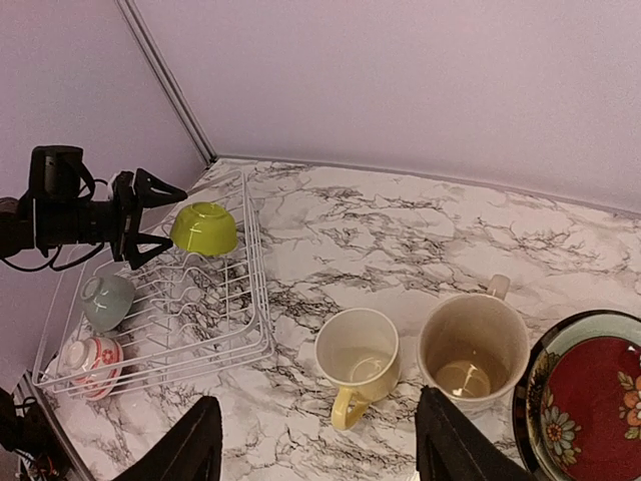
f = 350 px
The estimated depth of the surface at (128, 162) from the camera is 72.4 cm.
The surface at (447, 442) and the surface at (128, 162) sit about 83.5 cm from each other.
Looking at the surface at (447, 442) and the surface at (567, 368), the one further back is the surface at (567, 368).
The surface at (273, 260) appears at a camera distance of 55.7 cm.
